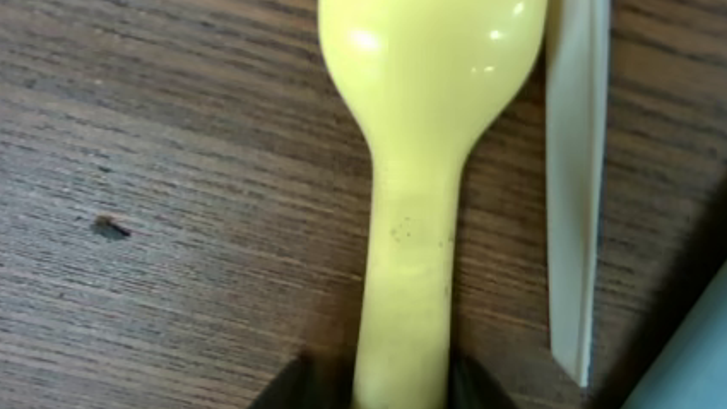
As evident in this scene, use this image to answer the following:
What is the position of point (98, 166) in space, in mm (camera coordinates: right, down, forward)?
(-41, -6, 89)

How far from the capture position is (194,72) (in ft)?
0.267

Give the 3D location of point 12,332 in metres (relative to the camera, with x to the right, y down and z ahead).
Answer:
(-0.063, 0.023, 0.103)

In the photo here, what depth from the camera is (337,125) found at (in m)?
0.083

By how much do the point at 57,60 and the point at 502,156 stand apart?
0.066 metres

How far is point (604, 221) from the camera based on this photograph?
0.087 metres

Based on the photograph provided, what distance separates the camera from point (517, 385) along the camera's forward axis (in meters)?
0.100

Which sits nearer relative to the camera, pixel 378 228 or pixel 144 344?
pixel 378 228

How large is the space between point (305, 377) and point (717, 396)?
66mm

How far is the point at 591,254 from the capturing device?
0.081 meters

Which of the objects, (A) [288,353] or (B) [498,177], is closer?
(B) [498,177]

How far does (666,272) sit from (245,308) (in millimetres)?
71

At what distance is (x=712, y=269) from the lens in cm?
8.8

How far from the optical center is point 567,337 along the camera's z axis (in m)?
0.090

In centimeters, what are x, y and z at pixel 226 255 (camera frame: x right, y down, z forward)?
(-2.3, 0.8, 9.3)

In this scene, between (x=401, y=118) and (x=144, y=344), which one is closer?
(x=401, y=118)

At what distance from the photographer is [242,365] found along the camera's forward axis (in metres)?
0.103

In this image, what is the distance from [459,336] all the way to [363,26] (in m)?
0.055

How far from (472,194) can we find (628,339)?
41 millimetres

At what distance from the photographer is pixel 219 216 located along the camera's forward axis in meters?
0.090

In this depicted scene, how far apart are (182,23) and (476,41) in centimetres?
4.2
